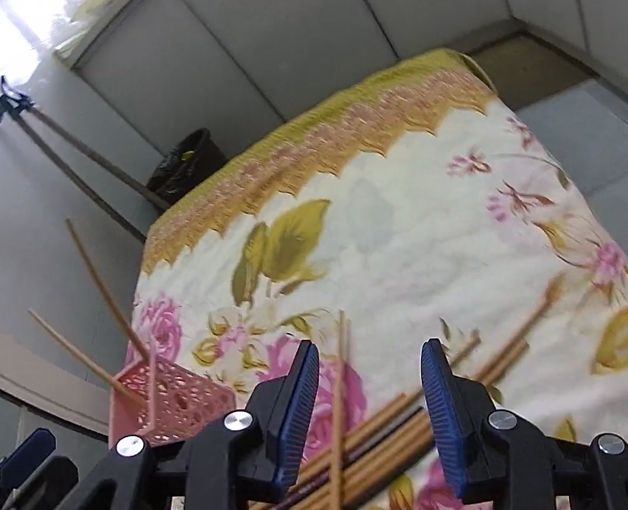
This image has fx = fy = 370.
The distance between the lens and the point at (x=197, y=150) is 877 mm.
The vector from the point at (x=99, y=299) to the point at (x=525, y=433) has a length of 846 mm.
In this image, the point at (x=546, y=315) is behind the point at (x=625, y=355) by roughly 49 mm.
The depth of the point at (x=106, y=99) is 957 mm.
